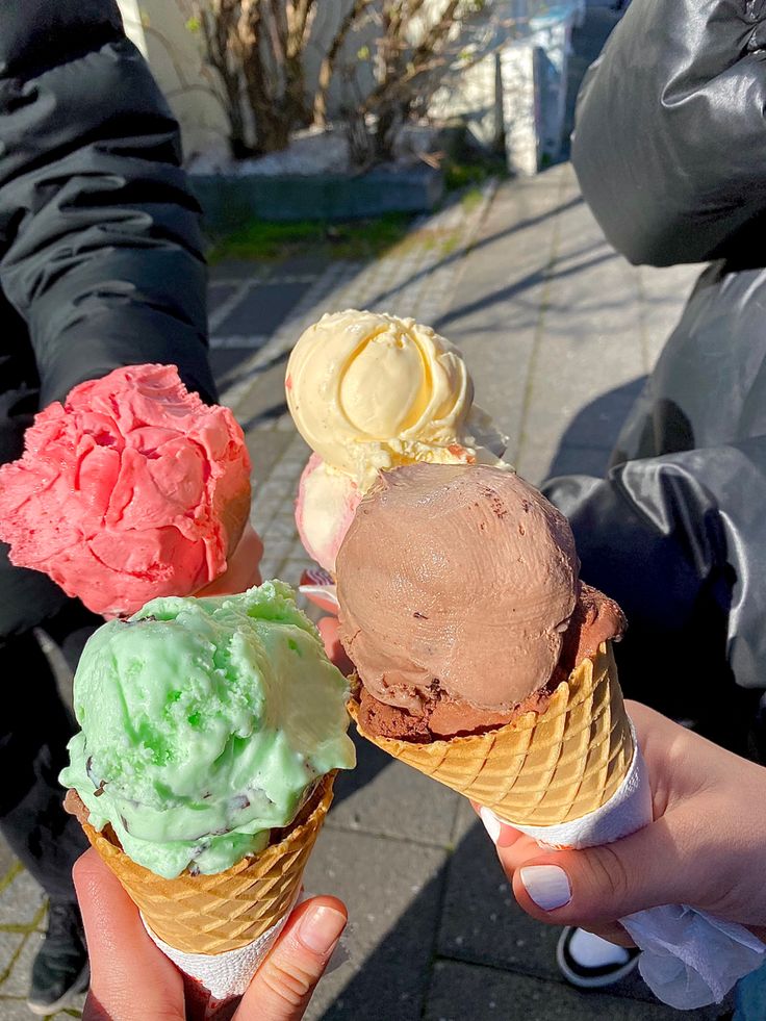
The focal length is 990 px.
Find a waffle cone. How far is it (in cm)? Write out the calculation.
Pixel: (538, 753)
Opposite edges: (384, 750), (630, 730)
Apparent span = √((630 − 384)² + (750 − 730)²) = 247 px
Physical span ≈ 6.7 cm
Distance = focal length × physical span / apparent span = 990 × 6.7 / 247 = 26.9 cm
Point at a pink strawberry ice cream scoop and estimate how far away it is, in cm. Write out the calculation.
Pixel: (324, 510)
Opposite edges: (318, 455), (325, 569)
Apparent span = √((325 − 318)² + (569 − 455)²) = 114 px
Physical span ≈ 3.8 cm
Distance = focal length × physical span / apparent span = 990 × 3.8 / 114 = 33.0 cm
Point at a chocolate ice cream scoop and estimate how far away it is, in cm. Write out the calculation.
Pixel: (456, 587)
Opposite edges: (441, 699), (470, 466)
Apparent span = √((470 − 441)² + (699 − 466)²) = 235 px
Physical span ≈ 5.9 cm
Distance = focal length × physical span / apparent span = 990 × 5.9 / 235 = 24.9 cm
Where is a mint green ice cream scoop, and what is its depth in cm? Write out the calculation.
Pixel: (204, 726)
Opposite edges: (100, 828), (304, 614)
Apparent span = √((304 − 100)² + (828 − 614)²) = 296 px
Physical span ≈ 7.4 cm
Distance = focal length × physical span / apparent span = 990 × 7.4 / 296 = 24.8 cm
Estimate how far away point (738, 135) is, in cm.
31.0
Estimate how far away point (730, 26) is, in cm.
31.3
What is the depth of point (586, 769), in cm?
27.2
